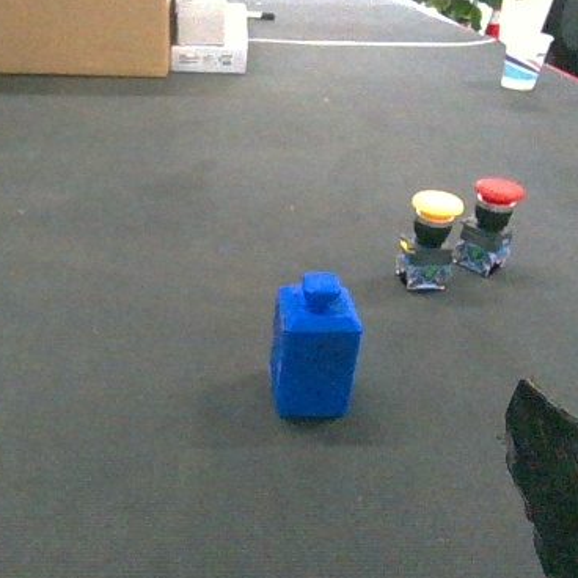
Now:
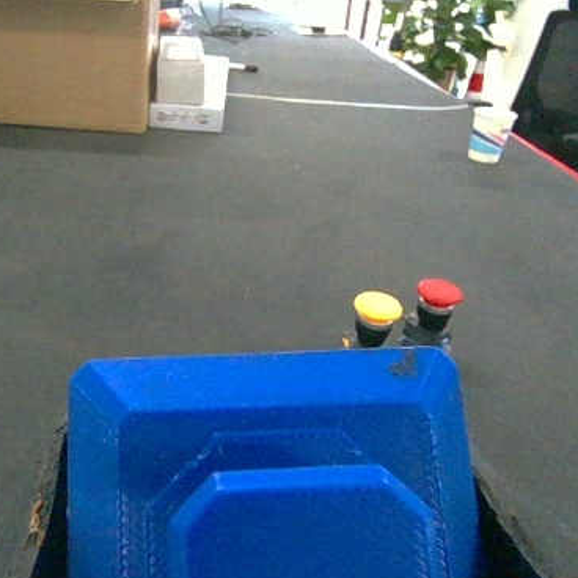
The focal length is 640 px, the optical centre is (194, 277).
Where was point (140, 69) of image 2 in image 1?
[161, 10]
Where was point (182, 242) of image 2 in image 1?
[219, 170]
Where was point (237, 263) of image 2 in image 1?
[278, 186]
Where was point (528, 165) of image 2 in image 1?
[565, 91]
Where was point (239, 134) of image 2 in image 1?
[263, 74]
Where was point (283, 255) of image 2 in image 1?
[324, 177]
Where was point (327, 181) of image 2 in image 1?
[359, 111]
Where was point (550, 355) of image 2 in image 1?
out of view
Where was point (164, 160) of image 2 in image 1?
[190, 99]
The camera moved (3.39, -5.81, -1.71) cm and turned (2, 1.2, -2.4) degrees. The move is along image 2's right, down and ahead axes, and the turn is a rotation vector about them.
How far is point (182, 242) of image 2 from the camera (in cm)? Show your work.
Same point in image 1: (219, 170)
Lens distortion: small
Corrected for the turn = (219, 170) rotated by (-2, -1.2, 2.4) degrees = (209, 194)
Disparity in y = 194 - 242 = -48 px
Pixels from centre = 194 - 277 = -83 px
Depth = (focal length * move down - pixels from centre * move ahead) / disparity = (640 * (-5.81) - (-83) * (-1.71)) / (-48) = (-3718.4 - 141.93) / (-48) = -3860.33 / (-48) = 80.4 cm
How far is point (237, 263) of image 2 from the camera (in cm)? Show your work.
Same point in image 1: (278, 186)
Lens distortion: small
Corrected for the turn = (278, 186) rotated by (-2, -1.2, 2.4) degrees = (267, 212)
Disparity in y = 212 - 263 = -51 px
Pixels from centre = 212 - 277 = -65 px
Depth = (focal length * move down - pixels from centre * move ahead) / disparity = (640 * (-5.81) - (-65) * (-1.71)) / (-51) = (-3718.4 - 111.15) / (-51) = -3829.55 / (-51) = 75.1 cm
